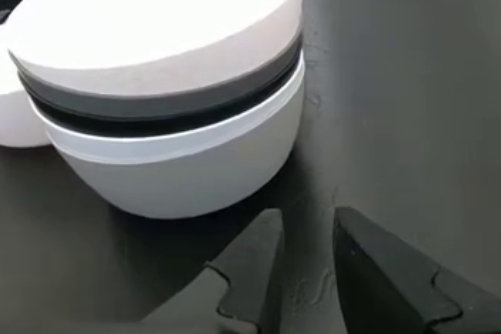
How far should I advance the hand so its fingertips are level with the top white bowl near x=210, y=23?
Around 10.9 cm to go.

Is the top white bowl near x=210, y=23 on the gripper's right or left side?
For the top white bowl near x=210, y=23, it's left.

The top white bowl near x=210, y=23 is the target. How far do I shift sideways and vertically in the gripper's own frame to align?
Shift 3.3 cm left and 3.6 cm up.

